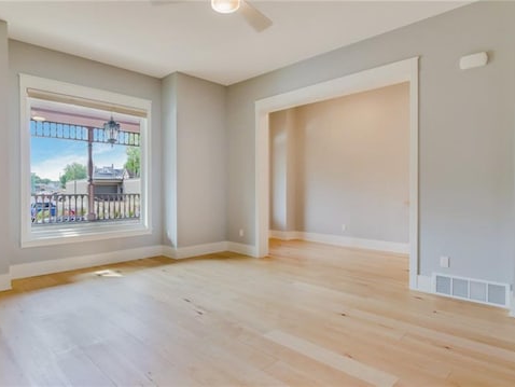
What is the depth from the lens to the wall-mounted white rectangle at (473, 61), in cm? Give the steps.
Edge pixels: (458, 63), (488, 57)
True size parallel to the image plane ≈ 29.5 cm
Apparent size = sqrt((488 - 458)^2 + (63 - 57)^2) = 31 px
Focal length ≈ 310 px
Depth = focal length * true size / apparent size = 310 * 29.5 / 31 = 295.0 cm
